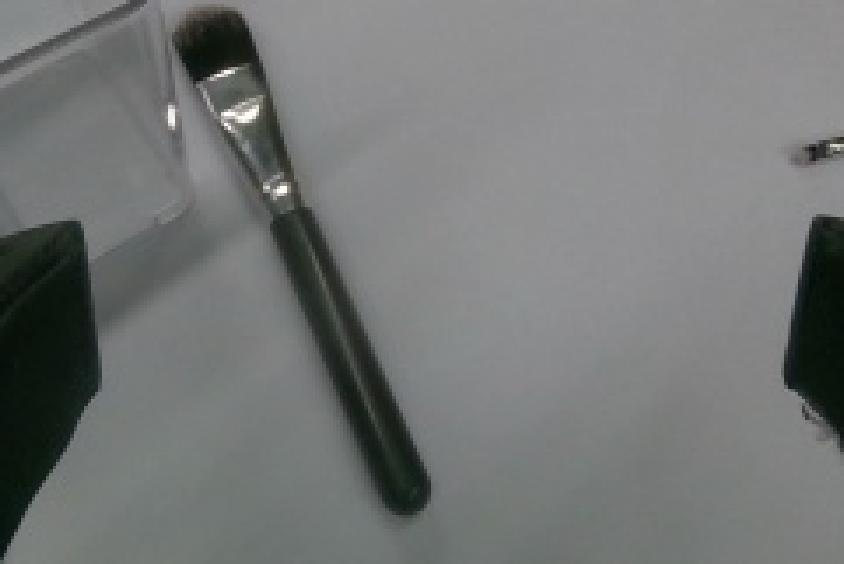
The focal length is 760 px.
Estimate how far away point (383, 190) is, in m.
0.202
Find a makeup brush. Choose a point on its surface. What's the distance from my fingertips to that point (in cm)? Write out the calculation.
Where the fingertips would meet: at (430, 250), depth: about 11.4 cm
Makeup brush: at (211, 33), depth: about 20.9 cm
Ahead = object depth - fingertip depth = 20.9 - 11.4 = 9.5 cm
Right of the fingertips: about -5.2 cm
Down from the fingertips: about -5.3 cm
Straight-line distance = sqrt(ahead^2 + right^2 + down^2) = sqrt(9.5^2 + (-5.2)^2 + (-5.3)^2) = 12.1 cm
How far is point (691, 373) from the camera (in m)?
0.193
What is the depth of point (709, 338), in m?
0.197
